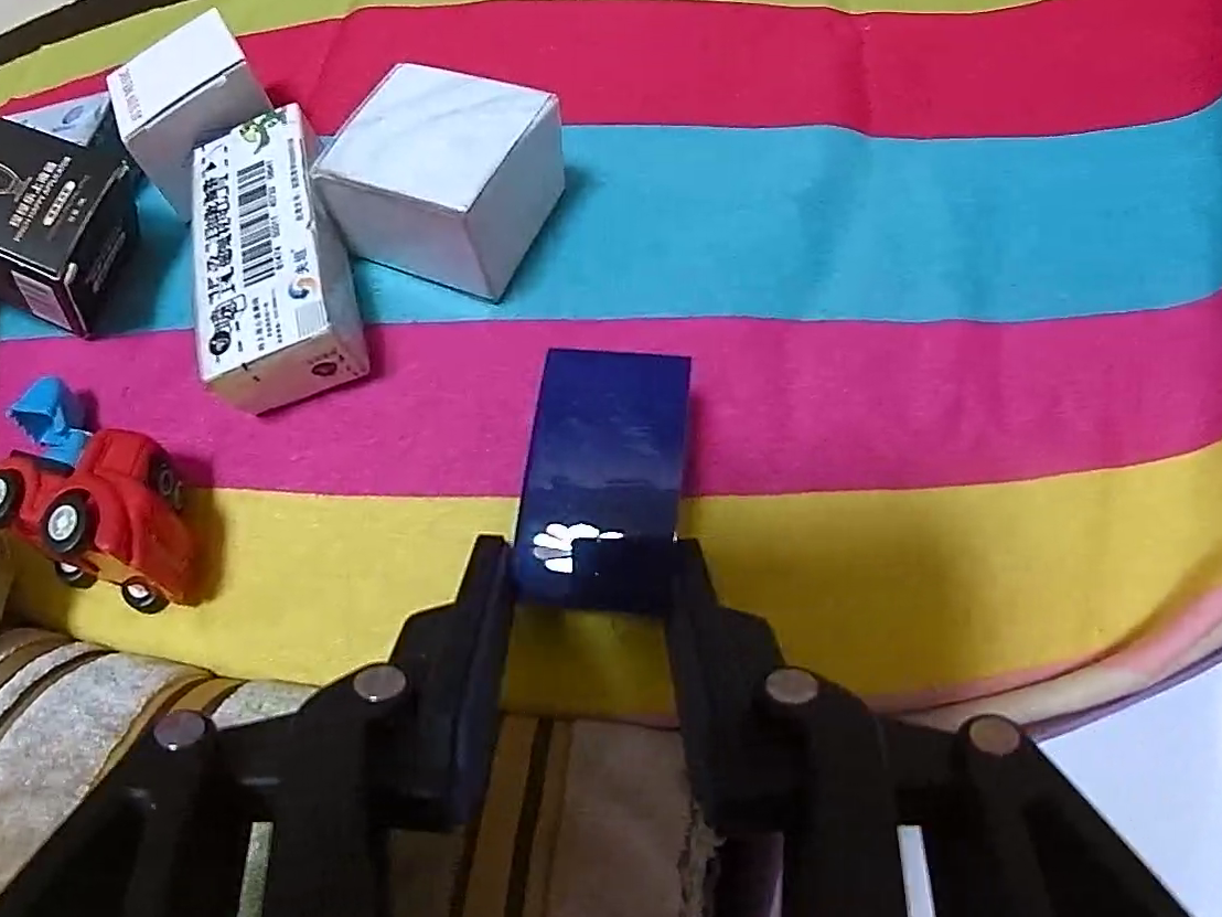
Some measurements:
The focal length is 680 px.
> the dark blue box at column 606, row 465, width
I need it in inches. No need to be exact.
1
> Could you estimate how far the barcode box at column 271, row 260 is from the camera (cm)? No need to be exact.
14
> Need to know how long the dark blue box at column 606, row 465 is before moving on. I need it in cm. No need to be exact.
5
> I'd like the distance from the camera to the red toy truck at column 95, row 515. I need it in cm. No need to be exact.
11
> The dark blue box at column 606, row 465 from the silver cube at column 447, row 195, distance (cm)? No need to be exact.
6
